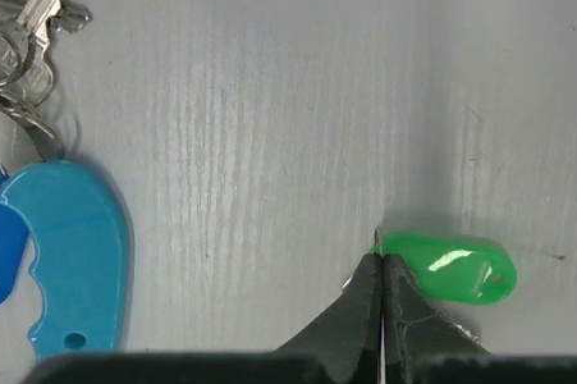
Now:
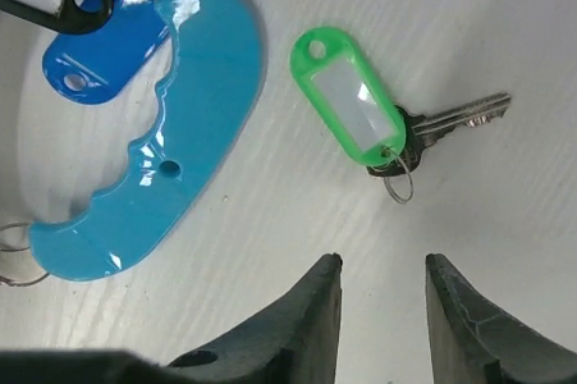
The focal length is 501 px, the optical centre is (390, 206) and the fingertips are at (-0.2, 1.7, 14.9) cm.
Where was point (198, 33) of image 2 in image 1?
[44, 208]
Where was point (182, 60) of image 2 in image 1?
[39, 237]
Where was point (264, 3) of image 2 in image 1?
[100, 156]
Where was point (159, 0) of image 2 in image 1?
[0, 192]
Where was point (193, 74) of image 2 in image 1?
[56, 246]
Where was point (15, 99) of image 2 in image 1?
out of view
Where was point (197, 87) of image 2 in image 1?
[65, 256]
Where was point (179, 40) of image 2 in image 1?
[29, 220]
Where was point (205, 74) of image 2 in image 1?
[66, 242]
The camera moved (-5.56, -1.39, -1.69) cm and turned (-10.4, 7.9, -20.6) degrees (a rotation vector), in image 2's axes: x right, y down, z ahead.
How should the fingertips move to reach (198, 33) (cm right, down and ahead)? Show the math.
In image 1: (44, 208)
Lens distortion: small
With the camera's turn undone = (44, 208) rotated by (10.4, -7.9, 20.6) degrees = (-43, -44)
Shift in x = -43 - 198 = -241 px
Pixels from centre = -43 - 390 = -433 px
Depth = (focal length · move right - pixels from centre · move ahead) / shift = (501 · (-5.56) - (-433) · (-1.69)) / (-241) = (-2785.56 - 731.77) / (-241) = -3517.33 / (-241) = 14.6 cm
Right of the camera = (x - centre x) · depth / focal length = (198 - 390) · 14.6 / 501 = -5.6 cm
Down from the camera = (y - centre y) · depth / focal length = (33 - 206) · 14.6 / 501 = -5.0 cm
From the fingertips = (right, down, depth) - fingertips = (-5.6, -5.0, 14.6) - (-0.2, 1.7, 14.9) = (-5.4, -6.7, -0.3) cm
Between the fingers? no
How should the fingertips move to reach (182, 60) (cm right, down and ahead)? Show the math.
In image 1: (39, 237)
Lens distortion: small
With the camera's turn undone = (39, 237) rotated by (10.4, -7.9, 20.6) degrees = (-57, -13)
Shift in x = -57 - 182 = -239 px
Pixels from centre = -57 - 390 = -447 px
Depth = (focal length · move right - pixels from centre · move ahead) / shift = (501 · (-5.56) - (-447) · (-1.69)) / (-239) = (-2785.56 - 755.43) / (-239) = -3540.99 / (-239) = 14.8 cm
Right of the camera = (x - centre x) · depth / focal length = (182 - 390) · 14.8 / 501 = -6.1 cm
Down from the camera = (y - centre y) · depth / focal length = (60 - 206) · 14.8 / 501 = -4.3 cm
From the fingertips = (right, down, depth) - fingertips = (-6.1, -4.3, 14.8) - (-0.2, 1.7, 14.9) = (-5.9, -6.0, -0.1) cm
Between the fingers? no
